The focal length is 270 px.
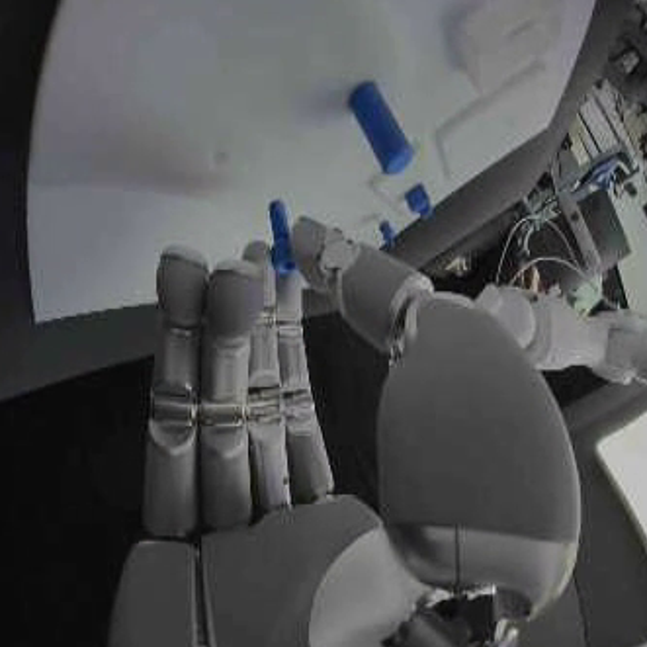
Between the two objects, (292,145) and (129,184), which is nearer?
(129,184)

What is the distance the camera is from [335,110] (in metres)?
0.120

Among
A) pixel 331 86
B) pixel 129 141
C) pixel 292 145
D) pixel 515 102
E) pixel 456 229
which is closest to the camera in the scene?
pixel 129 141

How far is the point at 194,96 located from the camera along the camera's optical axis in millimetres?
80

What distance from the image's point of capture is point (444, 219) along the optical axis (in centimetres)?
43.0

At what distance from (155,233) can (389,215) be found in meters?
0.243

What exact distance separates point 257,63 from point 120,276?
13.7cm

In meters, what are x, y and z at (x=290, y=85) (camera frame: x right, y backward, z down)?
(-0.015, -0.097, -0.083)

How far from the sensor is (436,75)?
125mm

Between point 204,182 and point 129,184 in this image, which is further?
point 204,182

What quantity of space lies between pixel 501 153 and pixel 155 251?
14.77 inches

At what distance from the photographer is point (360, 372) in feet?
4.687

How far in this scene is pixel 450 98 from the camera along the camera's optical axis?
5.81 inches

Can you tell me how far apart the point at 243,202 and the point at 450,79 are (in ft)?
0.489

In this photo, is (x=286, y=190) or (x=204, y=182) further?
(x=286, y=190)

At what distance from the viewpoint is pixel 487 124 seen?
18.7 cm

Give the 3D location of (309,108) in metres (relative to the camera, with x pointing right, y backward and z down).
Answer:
(-0.007, -0.113, -0.084)

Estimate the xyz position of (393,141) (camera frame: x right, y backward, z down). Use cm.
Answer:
(3.0, -10.3, -6.4)

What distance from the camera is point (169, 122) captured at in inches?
3.24

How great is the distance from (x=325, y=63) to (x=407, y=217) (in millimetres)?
252

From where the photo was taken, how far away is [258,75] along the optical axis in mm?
86

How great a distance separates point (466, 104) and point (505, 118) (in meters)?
0.075

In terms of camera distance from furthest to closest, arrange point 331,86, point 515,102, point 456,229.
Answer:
point 456,229 → point 515,102 → point 331,86
